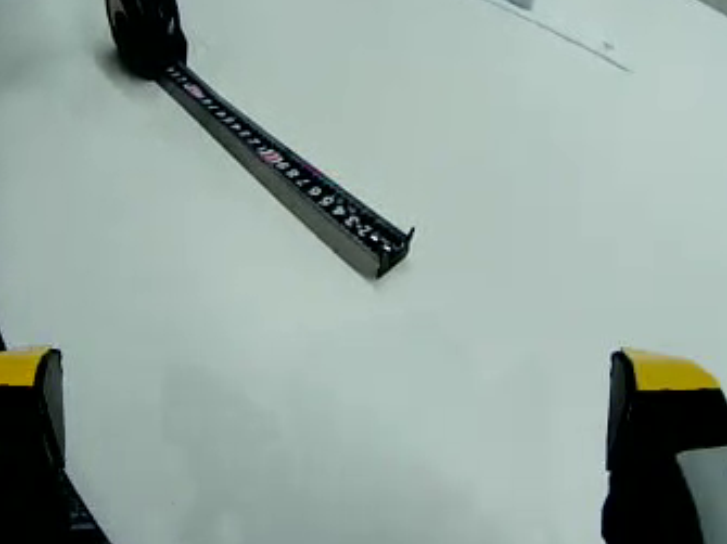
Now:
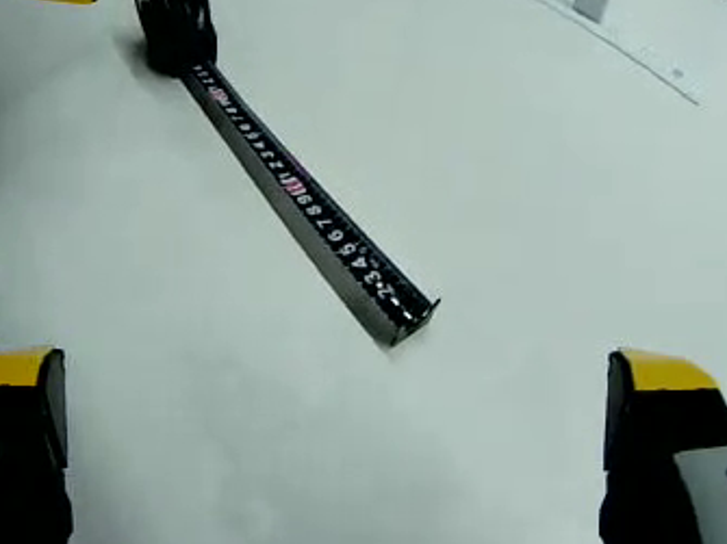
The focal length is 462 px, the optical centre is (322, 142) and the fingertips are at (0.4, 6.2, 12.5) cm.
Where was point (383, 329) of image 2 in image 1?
[367, 264]
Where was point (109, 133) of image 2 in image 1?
[91, 131]
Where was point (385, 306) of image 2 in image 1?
[366, 242]
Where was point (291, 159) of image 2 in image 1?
[267, 135]
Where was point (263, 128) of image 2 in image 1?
[238, 113]
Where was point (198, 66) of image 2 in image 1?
[170, 67]
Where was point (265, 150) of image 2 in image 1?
[243, 130]
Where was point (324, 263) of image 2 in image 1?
[307, 216]
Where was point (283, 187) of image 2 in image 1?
[262, 159]
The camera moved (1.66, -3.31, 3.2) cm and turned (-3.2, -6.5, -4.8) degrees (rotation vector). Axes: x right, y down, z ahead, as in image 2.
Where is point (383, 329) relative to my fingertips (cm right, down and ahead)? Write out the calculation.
Match in image 1: (367, 264)
Lens distortion: too large to triangulate
Depth by eye ≈ 19.7 cm
Right of the camera ≈ 2.8 cm
Down from the camera ≈ 8.6 cm
Offset = (right, down, depth) − fingertips = (2.8, 8.6, 19.7) − (0.4, 6.2, 12.5) = (2.4, 2.4, 7.2) cm
Would the fingertips close on that exact spot? no
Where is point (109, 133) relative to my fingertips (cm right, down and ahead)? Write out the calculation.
Match in image 1: (91, 131)
Lens distortion: too large to triangulate
Depth by eye ≈ 29.6 cm
Right of the camera ≈ -14.8 cm
Down from the camera ≈ -0.6 cm
Offset = (right, down, depth) − fingertips = (-14.8, -0.6, 29.6) − (0.4, 6.2, 12.5) = (-15.2, -6.8, 17.1) cm
Would the fingertips close on that exact spot? no
